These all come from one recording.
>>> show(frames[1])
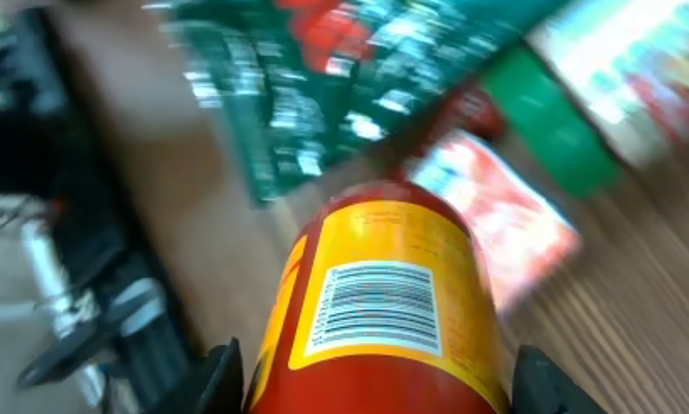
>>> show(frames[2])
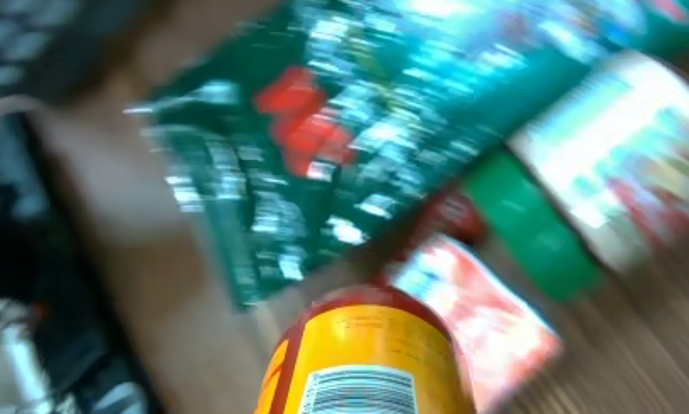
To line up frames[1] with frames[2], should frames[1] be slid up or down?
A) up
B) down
B) down

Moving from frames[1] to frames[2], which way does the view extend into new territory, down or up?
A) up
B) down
A) up

